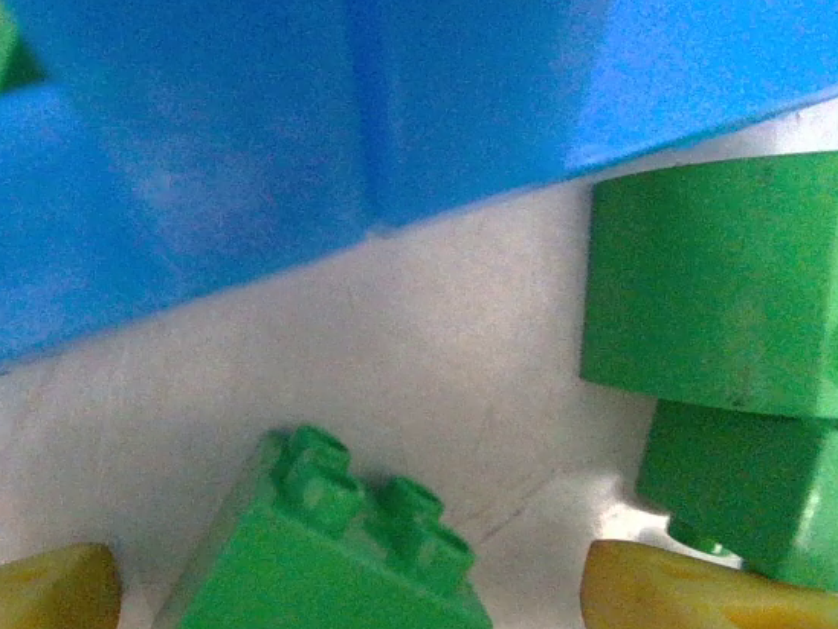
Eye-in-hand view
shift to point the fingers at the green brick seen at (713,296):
5 centimetres right and 4 centimetres up
